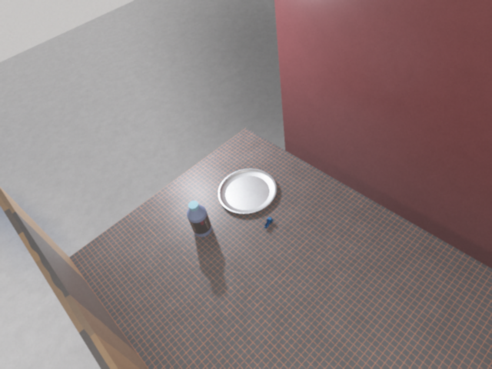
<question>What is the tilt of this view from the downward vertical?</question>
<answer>42 degrees</answer>
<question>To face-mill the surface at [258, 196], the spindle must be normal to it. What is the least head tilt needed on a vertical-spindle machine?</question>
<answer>0 degrees</answer>
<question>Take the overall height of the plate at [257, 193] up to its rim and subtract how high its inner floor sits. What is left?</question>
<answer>1.2 cm</answer>
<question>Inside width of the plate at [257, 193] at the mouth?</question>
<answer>19.2 cm</answer>
